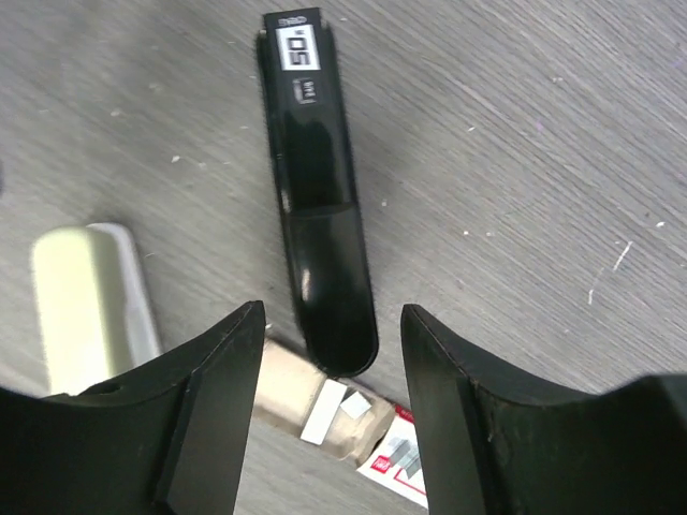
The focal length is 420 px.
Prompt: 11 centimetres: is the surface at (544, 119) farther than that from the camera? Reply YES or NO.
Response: YES

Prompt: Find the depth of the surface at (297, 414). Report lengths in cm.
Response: 23 centimetres

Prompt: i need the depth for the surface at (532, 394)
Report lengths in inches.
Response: 3 inches

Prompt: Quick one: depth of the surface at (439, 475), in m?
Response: 0.10 metres

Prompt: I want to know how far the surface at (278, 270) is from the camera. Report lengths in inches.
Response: 8 inches

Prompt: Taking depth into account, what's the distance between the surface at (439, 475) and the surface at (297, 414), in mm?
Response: 144 millimetres

